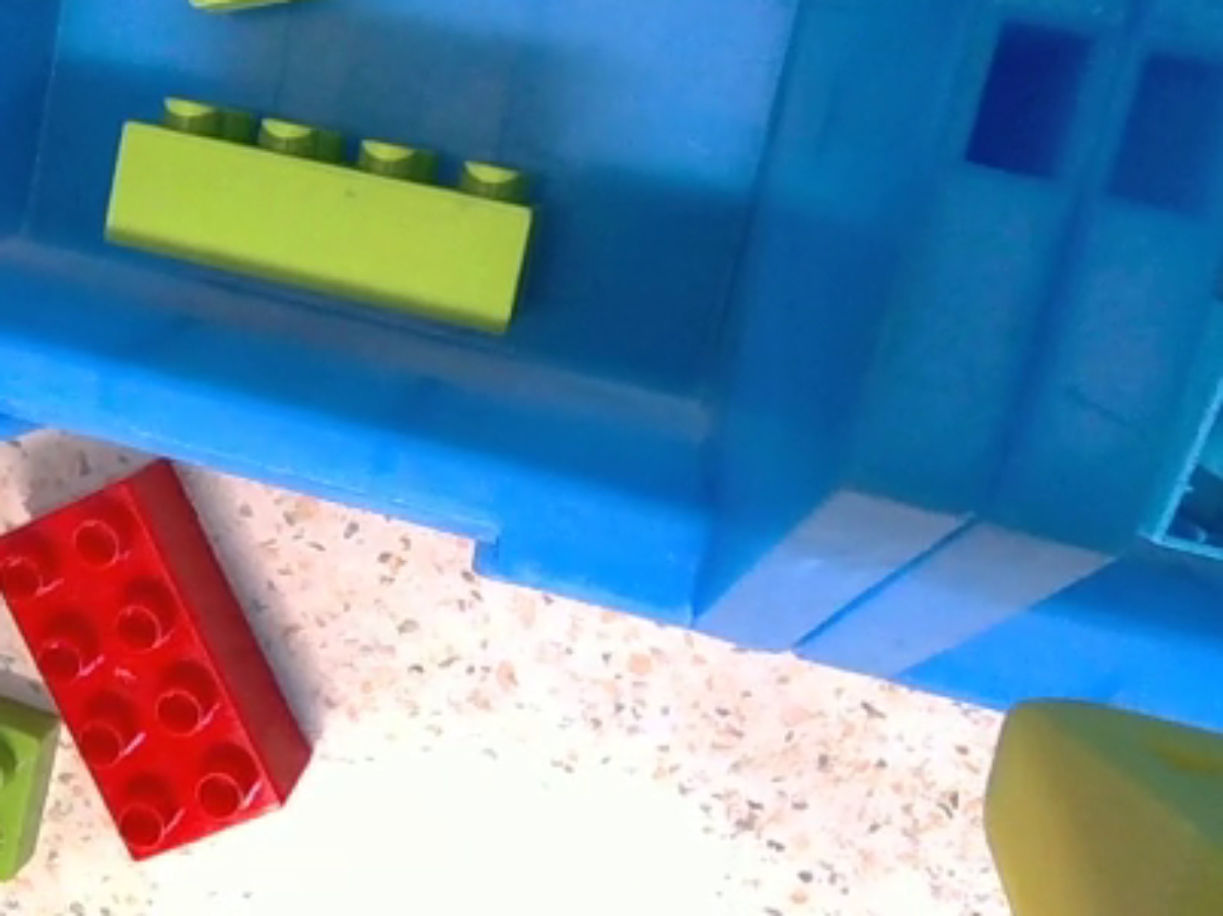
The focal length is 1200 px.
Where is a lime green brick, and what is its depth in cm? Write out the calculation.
Position in the image: (278, 208)
Edge pixels: (118, 167), (526, 256)
Span in the image = sqrt((526 - 118)^2 + (256 - 167)^2) = 418 px
Actual span: about 6.3 cm
Depth = focal length * actual span / span in the image = 1200 * 6.3 / 418 = 18.1 cm
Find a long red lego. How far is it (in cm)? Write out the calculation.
Position in the image: (162, 686)
Edge pixels: (75, 507), (231, 824)
Span in the image = sqrt((231 - 75)^2 + (824 - 507)^2) = 353 px
Actual span: about 6.1 cm
Depth = focal length * actual span / span in the image = 1200 * 6.1 / 353 = 20.7 cm
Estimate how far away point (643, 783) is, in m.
0.214
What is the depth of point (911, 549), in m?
0.102
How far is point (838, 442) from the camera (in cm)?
9.8
